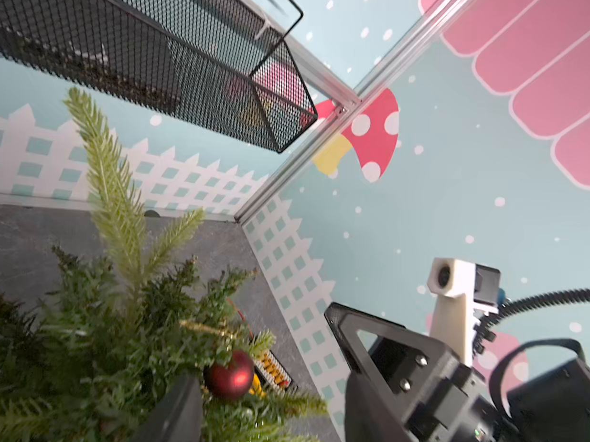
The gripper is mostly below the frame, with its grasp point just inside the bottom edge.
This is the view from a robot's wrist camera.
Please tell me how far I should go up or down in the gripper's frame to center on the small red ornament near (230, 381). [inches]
1.8 down

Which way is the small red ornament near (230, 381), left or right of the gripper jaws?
left

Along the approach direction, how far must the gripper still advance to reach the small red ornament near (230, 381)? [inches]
2.1

